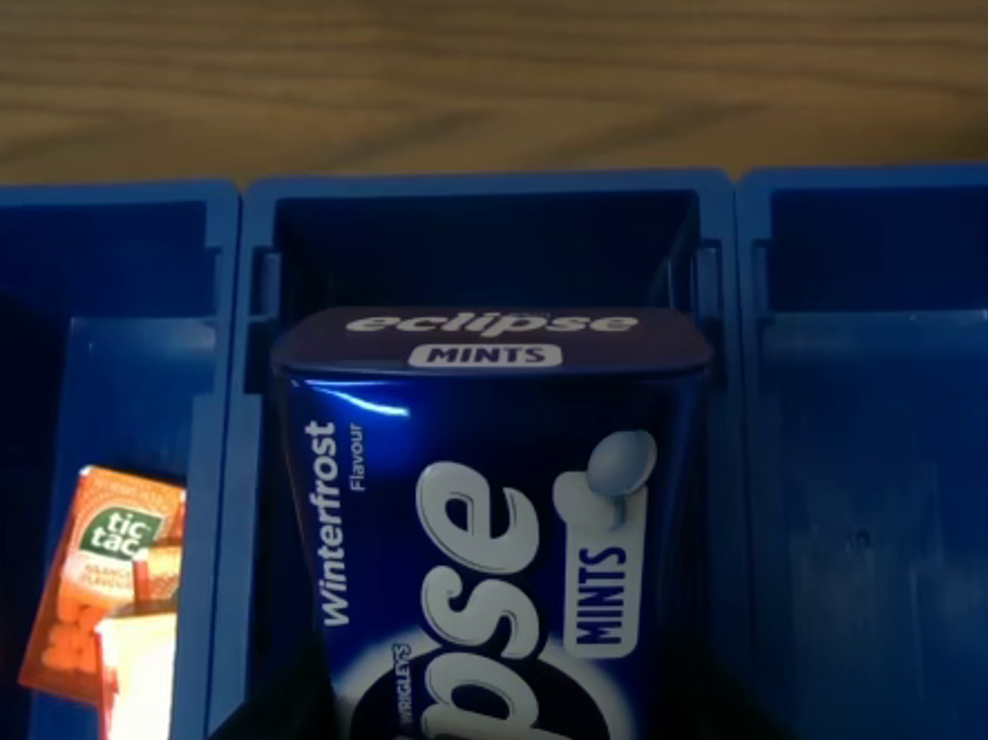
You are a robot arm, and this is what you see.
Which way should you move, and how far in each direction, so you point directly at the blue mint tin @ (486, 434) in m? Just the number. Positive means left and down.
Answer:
[+0.003, -0.042]
